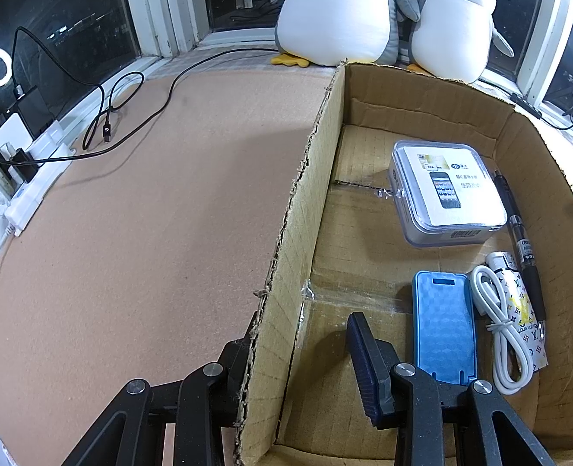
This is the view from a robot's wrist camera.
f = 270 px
Q1. What distance separates the surface at x=281, y=36 from the surface at x=305, y=191?
A1. 0.328 m

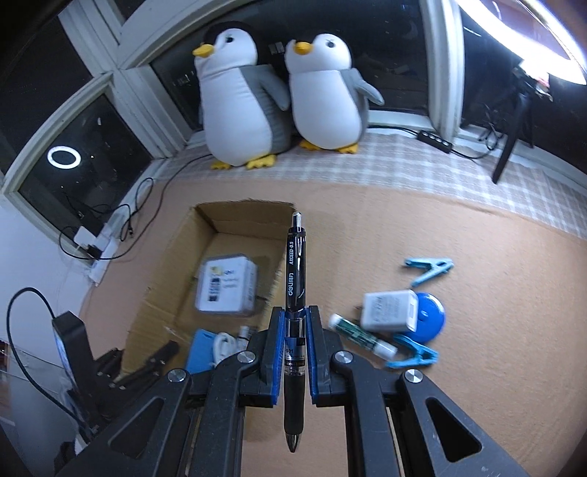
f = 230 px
Q2. What distance separates the surface at x=362, y=333 from the surface at x=350, y=163?
A2. 0.264 m

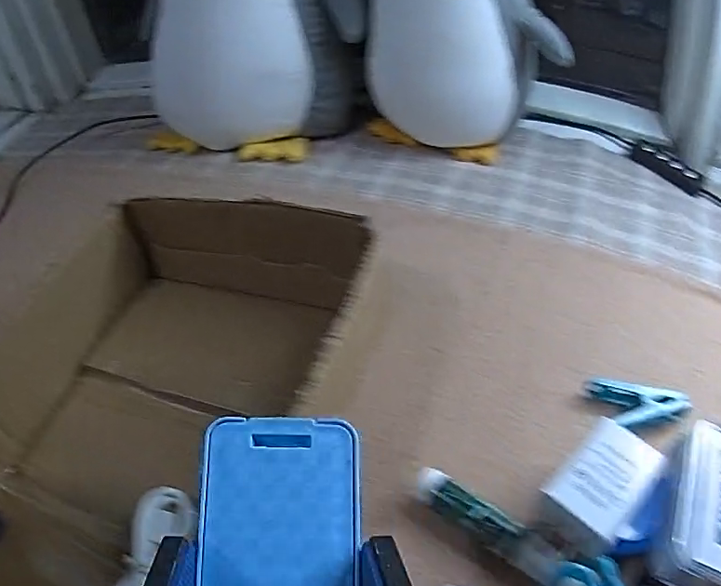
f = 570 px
Q3. What distance separates the surface at x=601, y=584 from the surface at x=140, y=456?
A3. 0.221 m

